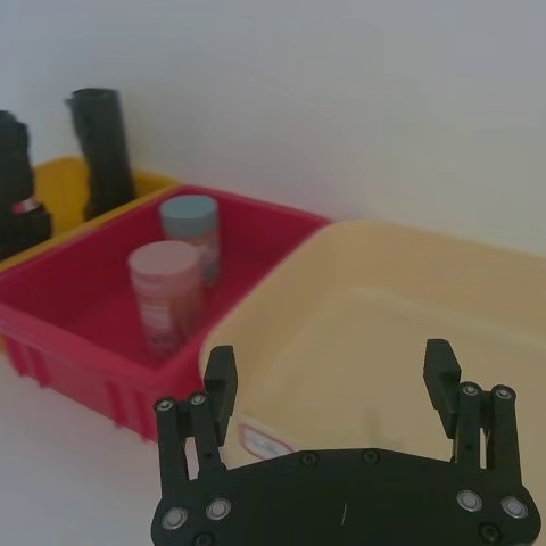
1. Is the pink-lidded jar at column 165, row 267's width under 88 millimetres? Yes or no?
yes
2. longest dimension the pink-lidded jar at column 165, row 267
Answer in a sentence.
It comes to about 88 millimetres.
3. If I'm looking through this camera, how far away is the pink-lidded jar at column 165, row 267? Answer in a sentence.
I'd say 312 millimetres.
